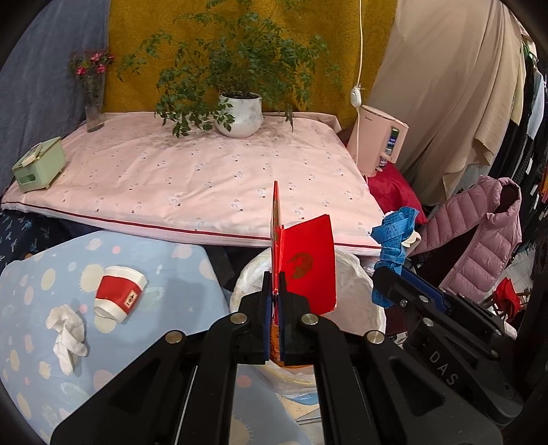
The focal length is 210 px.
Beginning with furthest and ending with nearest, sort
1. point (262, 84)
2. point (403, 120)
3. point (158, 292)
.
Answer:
point (403, 120)
point (262, 84)
point (158, 292)

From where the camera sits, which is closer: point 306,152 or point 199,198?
point 199,198

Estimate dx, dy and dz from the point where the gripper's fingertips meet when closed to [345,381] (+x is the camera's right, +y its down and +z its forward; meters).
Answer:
(0.021, 0.011, -0.085)

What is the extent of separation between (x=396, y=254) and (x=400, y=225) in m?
0.02

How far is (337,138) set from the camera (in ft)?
2.45

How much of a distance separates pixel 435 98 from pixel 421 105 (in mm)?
87

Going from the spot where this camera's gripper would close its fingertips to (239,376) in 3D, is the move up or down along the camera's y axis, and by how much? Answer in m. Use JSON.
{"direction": "down", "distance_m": 0.166}

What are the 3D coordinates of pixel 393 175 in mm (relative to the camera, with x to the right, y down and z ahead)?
(488, -195, 756)

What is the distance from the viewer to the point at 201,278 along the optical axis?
1.046ft

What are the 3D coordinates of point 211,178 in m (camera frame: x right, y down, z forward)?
(-0.146, -0.100, 0.461)

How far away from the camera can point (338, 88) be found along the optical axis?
2.210ft

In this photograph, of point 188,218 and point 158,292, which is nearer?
point 158,292

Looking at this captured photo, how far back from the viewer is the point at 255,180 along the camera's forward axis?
0.48 metres

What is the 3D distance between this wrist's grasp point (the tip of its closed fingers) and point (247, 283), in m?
0.20

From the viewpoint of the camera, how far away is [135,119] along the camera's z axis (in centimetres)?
72.3

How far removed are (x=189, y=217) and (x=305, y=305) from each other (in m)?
0.32

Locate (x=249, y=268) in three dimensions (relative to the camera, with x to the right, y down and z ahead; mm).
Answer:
(-40, 72, 326)

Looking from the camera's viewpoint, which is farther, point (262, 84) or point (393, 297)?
point (262, 84)

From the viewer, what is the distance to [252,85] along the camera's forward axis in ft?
1.98

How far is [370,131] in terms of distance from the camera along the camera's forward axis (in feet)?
1.99

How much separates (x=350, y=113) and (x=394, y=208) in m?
0.42

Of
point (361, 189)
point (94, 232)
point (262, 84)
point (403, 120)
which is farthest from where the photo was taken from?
point (403, 120)

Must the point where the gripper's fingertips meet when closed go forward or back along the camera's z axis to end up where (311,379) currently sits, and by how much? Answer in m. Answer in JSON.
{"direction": "forward", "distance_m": 0.082}

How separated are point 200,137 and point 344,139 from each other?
1.881 feet

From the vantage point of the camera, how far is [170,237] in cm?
35.1

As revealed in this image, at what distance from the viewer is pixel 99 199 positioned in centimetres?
33.5

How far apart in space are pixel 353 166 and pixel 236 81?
1.539ft
